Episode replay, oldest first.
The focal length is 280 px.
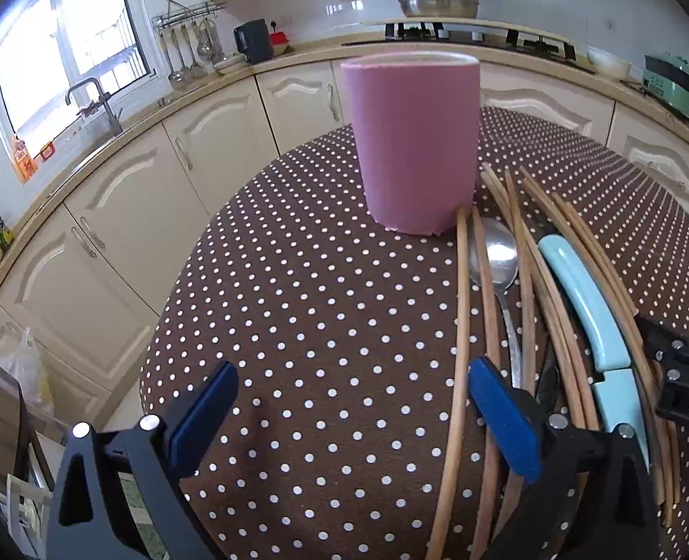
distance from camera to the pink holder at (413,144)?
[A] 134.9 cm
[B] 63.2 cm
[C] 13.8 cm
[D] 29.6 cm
C
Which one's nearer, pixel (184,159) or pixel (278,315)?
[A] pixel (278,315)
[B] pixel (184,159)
A
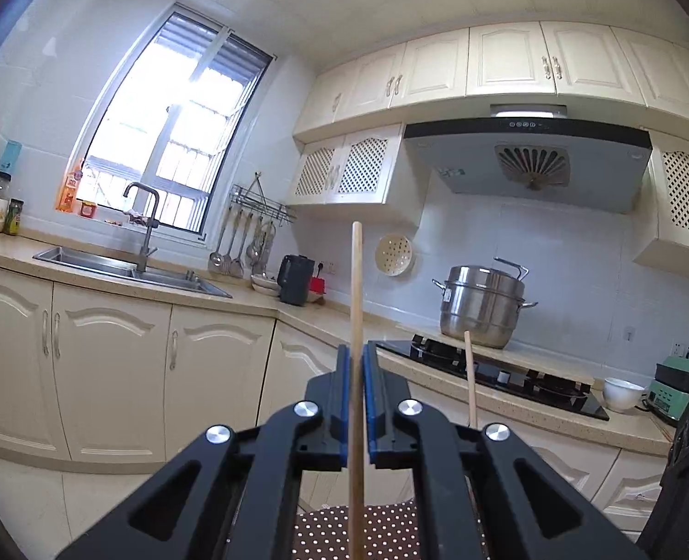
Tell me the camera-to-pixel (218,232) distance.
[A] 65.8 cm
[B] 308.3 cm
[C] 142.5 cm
C
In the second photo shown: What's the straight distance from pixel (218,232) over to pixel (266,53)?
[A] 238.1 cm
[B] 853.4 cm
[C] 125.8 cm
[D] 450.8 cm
C
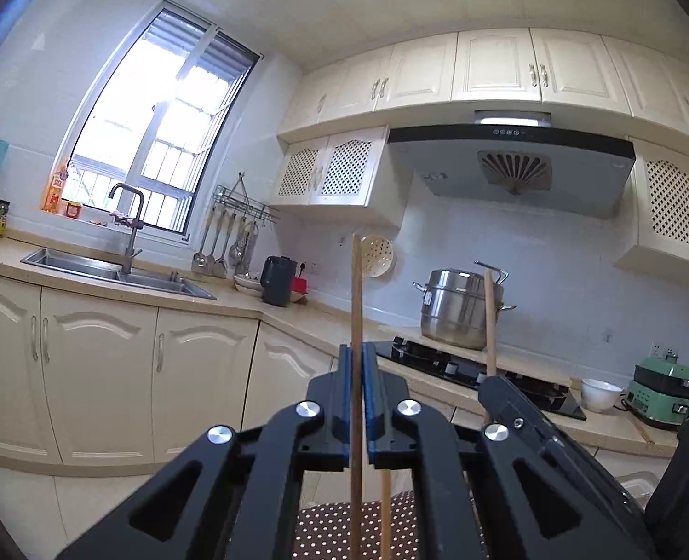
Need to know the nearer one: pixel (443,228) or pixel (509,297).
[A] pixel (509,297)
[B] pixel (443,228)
A
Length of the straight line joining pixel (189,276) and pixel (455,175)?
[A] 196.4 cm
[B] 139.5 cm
B
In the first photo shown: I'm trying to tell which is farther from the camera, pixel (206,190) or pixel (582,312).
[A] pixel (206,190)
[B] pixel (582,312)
A
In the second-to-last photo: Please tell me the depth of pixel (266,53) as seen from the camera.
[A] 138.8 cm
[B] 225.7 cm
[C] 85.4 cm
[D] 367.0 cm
A
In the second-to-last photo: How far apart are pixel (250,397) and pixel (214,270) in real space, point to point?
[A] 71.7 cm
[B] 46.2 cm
A
